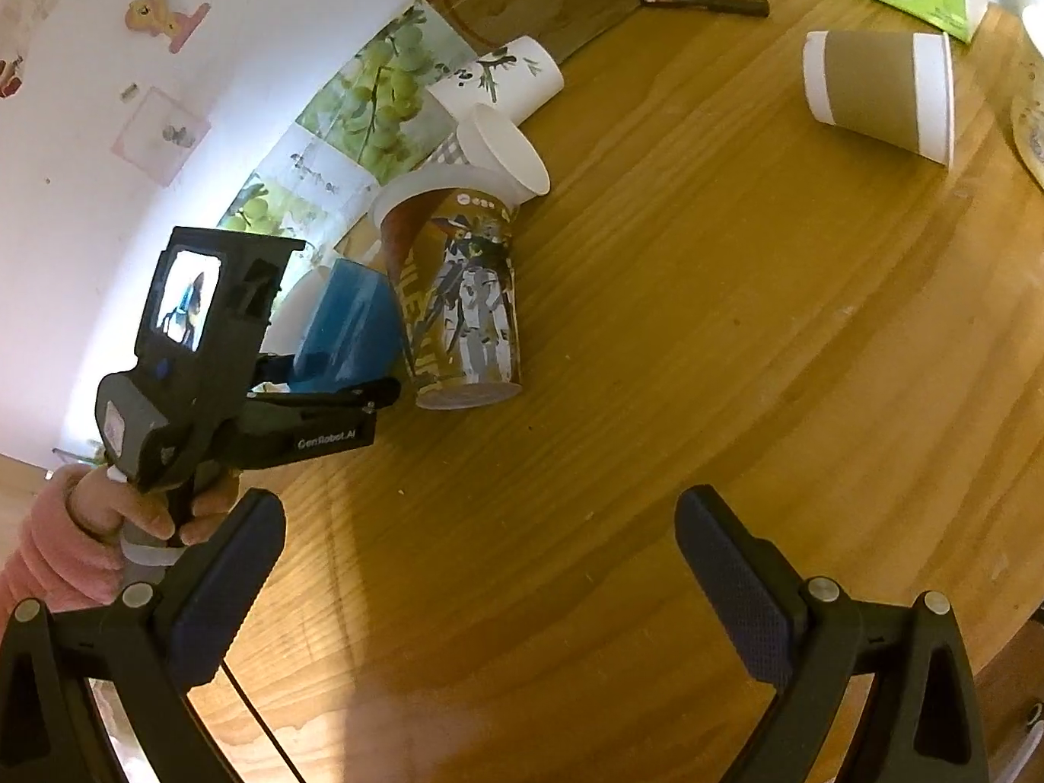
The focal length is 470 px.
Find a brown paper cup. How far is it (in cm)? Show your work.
Pixel: (443, 221)
Endpoints: (394, 288), (514, 284)
Size in the image = √((514 - 394)² + (288 - 284)²) = 120 px
True size ≈ 6.1 cm
Distance = focal length · true size / size in the image = 470 · 6.1 / 120 = 23.9 cm
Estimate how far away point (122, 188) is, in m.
0.32
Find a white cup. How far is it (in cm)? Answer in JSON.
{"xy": [489, 138], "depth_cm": 24.6}
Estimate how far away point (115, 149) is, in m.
0.29
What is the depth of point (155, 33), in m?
0.24
